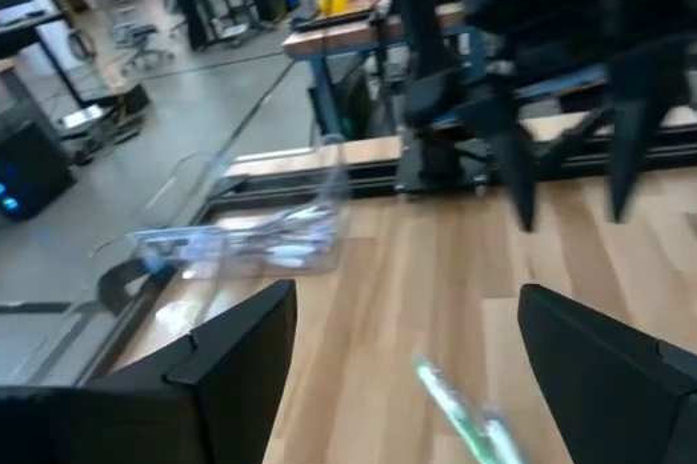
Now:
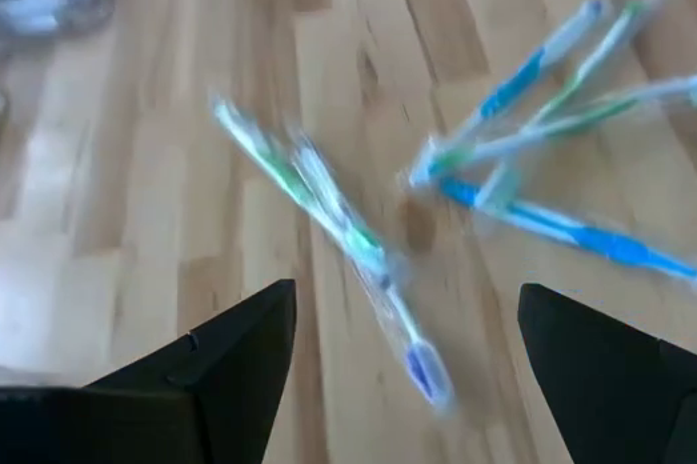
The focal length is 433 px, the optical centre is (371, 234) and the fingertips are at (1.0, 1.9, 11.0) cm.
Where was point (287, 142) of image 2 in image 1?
[476, 410]
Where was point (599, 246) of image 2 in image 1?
out of view
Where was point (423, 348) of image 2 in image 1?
out of view
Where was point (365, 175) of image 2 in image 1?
[544, 457]
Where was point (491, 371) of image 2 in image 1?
out of view
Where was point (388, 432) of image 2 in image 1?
out of view
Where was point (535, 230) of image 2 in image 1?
out of view
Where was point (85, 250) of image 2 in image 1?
[295, 462]
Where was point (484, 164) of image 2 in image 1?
out of view
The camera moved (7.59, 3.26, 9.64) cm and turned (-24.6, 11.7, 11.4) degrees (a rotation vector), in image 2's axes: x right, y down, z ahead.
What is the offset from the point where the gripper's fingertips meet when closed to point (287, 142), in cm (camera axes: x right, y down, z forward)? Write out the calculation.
In image 1: (476, 410)
Lens distortion: small
Corrected for the turn = (476, 410) rotated by (24.6, -11.7, -11.4) degrees = (393, 200)
Shift in x = 393 - 287 = 106 px
Pixels from centre = 393 - 371 = 22 px
Depth = (focal length * move right - pixels from centre * move ahead) / shift = (433 * 7.59 - 22 * 9.64) / 106 = (3286.47 - 212.08) / 106 = 3074.39 / 106 = 29.0 cm
Right of the camera = (x - centre x) * depth / focal length = (287 - 371) * 29.0 / 433 = -5.6 cm
Down from the camera = (y - centre y) * depth / focal length = (142 - 234) * 29.0 / 433 = -6.2 cm
From the fingertips = (right, down, depth) - fingertips = (-5.6, -6.2, 29.0) - (1.0, 1.9, 11.0) = (-6.6, -8.1, 18.0) cm
Is that point where the fingertips would close? no
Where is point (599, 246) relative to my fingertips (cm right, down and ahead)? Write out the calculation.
In image 1: out of view, so can't triangulate
Depth: about 21.4 cm
Right of the camera = (x - centre x) * depth / focal length = (599 - 371) * 21.4 / 433 = 11.3 cm
Down from the camera = (y - centre y) * depth / focal length = (246 - 234) * 21.4 / 433 = 0.6 cm
From the fingertips = (right, down, depth) - fingertips = (11.3, 0.6, 21.4) - (1.0, 1.9, 11.0) = (10.3, -1.3, 10.4) cm
Is that point where the fingertips would close? no
